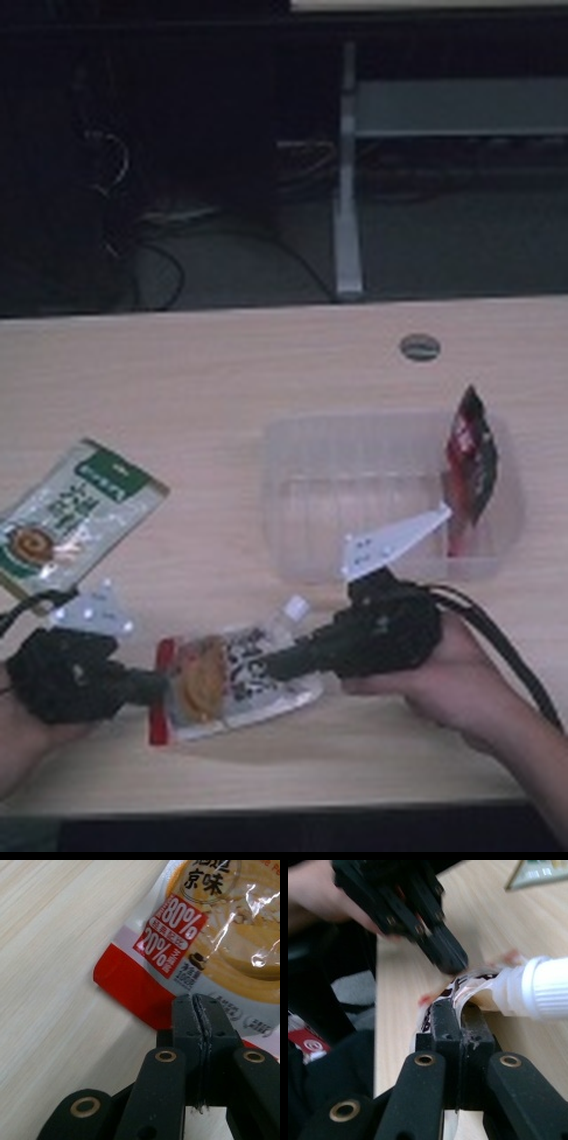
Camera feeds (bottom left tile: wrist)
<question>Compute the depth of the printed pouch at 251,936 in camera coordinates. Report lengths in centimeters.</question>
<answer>11.1 cm</answer>
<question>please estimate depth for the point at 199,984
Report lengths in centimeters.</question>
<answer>10.1 cm</answer>
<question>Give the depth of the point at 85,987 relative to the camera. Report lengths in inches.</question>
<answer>5.0 in</answer>
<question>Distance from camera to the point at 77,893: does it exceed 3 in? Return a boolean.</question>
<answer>true</answer>
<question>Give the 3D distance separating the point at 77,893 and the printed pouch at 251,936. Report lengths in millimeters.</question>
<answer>96 mm</answer>
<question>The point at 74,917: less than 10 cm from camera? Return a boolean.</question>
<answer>false</answer>
